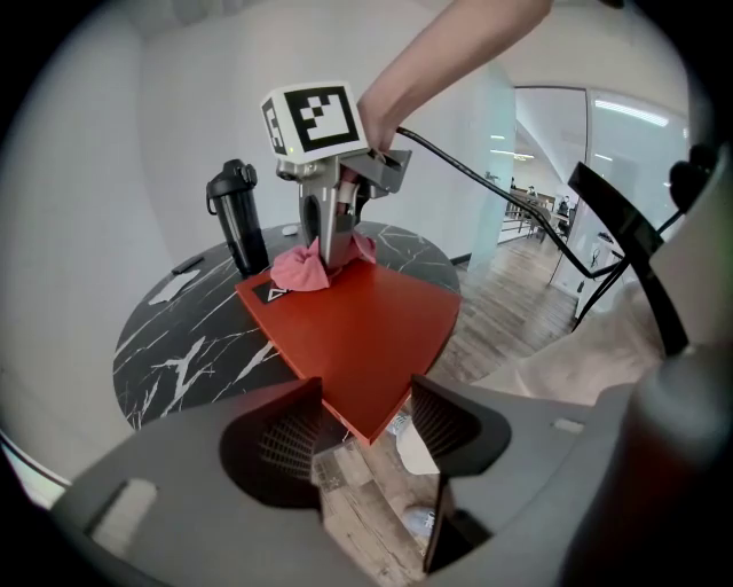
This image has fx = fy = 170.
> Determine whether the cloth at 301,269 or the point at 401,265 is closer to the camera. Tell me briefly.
The cloth at 301,269 sits closer.
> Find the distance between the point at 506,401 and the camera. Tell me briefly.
The depth is 49 mm.
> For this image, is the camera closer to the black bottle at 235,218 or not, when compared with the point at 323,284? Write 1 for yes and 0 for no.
0
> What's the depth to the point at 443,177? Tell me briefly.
Maybe 1079 mm.
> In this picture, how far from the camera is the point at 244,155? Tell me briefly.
565 mm, roughly.
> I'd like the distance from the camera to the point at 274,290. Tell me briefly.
The depth is 198 mm.
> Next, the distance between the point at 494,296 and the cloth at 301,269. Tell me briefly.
Just about 1717 mm.
